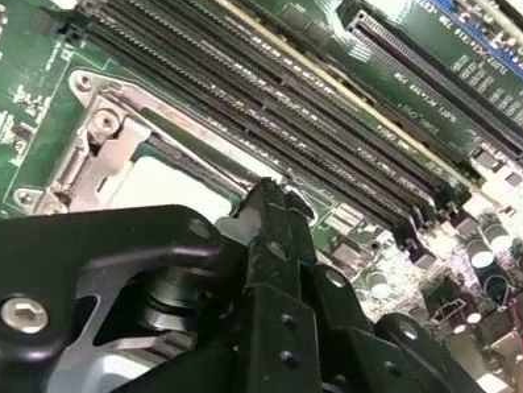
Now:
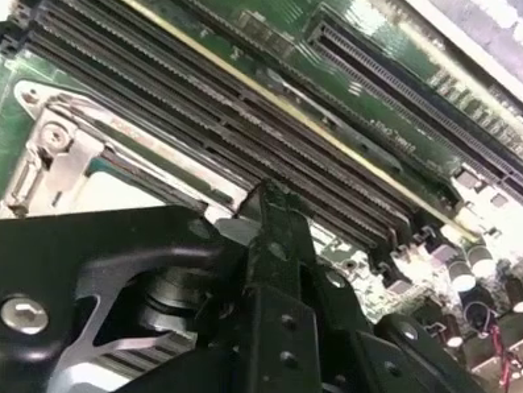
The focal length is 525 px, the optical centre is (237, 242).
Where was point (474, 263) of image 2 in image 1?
[492, 239]
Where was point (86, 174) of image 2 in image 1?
[132, 160]
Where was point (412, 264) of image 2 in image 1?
[438, 239]
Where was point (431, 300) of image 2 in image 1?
[450, 279]
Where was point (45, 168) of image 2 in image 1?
[92, 154]
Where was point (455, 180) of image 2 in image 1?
[474, 160]
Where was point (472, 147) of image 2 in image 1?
[492, 125]
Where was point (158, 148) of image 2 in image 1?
[200, 133]
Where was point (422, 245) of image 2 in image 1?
[446, 221]
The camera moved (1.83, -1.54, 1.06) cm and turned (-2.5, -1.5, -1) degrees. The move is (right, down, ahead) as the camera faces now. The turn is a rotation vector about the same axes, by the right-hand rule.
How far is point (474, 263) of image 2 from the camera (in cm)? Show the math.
Same point in image 1: (492, 239)
Lens distortion: small
Corrected for the turn = (492, 239) rotated by (2.5, 1.5, 1) degrees = (510, 221)
Shift in y = 221 - 263 = -42 px
Pixels from centre = 221 - 242 = -21 px
Depth = (focal length × move down - pixels from centre × move ahead) / shift = (525 × (-1.54) - (-21) × 1.06) / (-42) = (-808.5 - (-22.26)) / (-42) = -786.24 / (-42) = 18.7 cm
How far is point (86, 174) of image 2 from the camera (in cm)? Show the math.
Same point in image 1: (132, 160)
Lens distortion: small
Corrected for the turn = (132, 160) rotated by (2.5, 1.5, 1) degrees = (147, 135)
Shift in x = 147 - 86 = 61 px
Pixels from centre = 147 - 237 = -90 px
Depth = (focal length × move right - pixels from centre × move ahead) / shift = (525 × 1.83 - (-90) × 1.06) / 61 = (960.75 - (-95.4)) / 61 = 1056.15 / 61 = 17.3 cm
